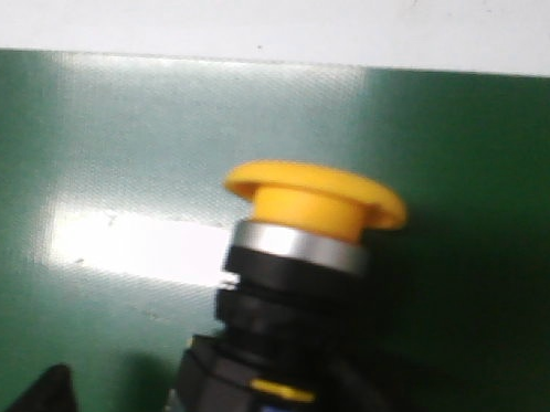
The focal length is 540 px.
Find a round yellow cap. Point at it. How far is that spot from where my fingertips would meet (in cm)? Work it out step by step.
Where the fingertips would meet: at (209, 401), depth ≈ 11.7 cm
Round yellow cap: at (320, 199), depth ≈ 9.9 cm
Ahead = object depth − fingertip depth = 9.9 − 11.7 = -1.8 cm
Right of the fingertips ≈ 2.0 cm
Down from the fingertips ≈ -4.2 cm
Distance = √(ahead² + right² + down²) = √((-1.8)² + 2.0² + (-4.2)²) = 5.0 cm
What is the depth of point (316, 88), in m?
0.14
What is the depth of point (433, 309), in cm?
12.9
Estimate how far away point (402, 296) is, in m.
0.13
